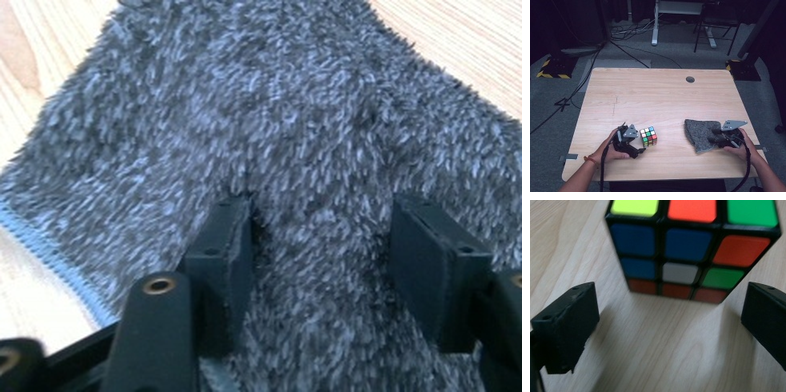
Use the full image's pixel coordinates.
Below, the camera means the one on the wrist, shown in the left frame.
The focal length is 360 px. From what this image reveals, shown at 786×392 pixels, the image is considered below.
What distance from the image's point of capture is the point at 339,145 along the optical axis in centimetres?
11.3

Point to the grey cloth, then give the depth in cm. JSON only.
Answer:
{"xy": [305, 138], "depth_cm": 11.4}

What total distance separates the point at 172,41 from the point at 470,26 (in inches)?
5.23

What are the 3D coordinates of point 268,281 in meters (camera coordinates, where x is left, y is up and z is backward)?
(-0.002, -0.023, -0.097)

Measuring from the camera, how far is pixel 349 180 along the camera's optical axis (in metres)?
0.107

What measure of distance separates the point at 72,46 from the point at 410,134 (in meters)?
0.147

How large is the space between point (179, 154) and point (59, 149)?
1.41 inches

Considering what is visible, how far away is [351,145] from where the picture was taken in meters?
0.112

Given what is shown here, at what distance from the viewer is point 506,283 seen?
59 millimetres

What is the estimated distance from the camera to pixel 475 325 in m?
0.064

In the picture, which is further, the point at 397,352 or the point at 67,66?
the point at 67,66

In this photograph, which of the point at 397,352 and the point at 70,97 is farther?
the point at 70,97

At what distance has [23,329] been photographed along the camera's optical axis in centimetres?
10.9

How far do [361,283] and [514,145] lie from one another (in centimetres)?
6.7

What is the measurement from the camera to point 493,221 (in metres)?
0.096

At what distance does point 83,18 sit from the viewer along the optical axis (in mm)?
170

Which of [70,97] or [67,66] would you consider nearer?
[70,97]

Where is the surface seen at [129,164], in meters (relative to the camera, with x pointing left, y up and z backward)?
(0.041, 0.010, -0.116)
